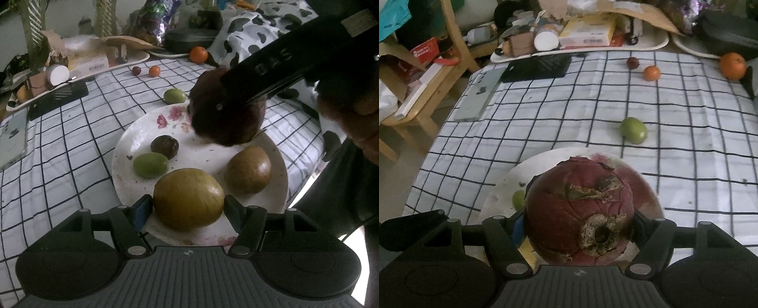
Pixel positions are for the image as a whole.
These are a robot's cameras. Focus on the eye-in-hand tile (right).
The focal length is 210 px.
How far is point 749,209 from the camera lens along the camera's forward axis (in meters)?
0.17

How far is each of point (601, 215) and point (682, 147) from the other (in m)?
0.19

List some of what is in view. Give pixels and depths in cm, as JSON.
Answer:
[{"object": "loose green fruit", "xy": [634, 130], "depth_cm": 24.1}, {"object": "checked desk", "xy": [694, 131], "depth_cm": 23.9}, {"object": "orange", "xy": [733, 65], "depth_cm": 24.3}, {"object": "big dark red fruit", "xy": [579, 210], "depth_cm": 9.3}]

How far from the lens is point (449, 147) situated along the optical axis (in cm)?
34.7

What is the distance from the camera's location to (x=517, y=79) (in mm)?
396

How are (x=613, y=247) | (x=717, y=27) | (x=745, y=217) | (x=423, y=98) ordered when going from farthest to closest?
1. (x=423, y=98)
2. (x=717, y=27)
3. (x=745, y=217)
4. (x=613, y=247)

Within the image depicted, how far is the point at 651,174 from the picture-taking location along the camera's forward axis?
226 millimetres

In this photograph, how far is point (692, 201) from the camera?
0.19m

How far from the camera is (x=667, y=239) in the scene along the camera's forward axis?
72 millimetres

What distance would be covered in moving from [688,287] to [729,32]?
1.307 ft

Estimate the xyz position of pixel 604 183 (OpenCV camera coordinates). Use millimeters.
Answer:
(18, 14, 101)

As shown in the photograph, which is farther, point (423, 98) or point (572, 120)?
point (423, 98)

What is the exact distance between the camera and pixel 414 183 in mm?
323

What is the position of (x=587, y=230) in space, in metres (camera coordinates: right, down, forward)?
(0.008, 0.035, 0.092)

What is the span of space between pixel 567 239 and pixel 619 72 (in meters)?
0.32

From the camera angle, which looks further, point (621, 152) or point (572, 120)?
point (572, 120)

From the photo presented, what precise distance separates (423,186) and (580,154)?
0.969 ft

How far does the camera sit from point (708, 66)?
0.30 m
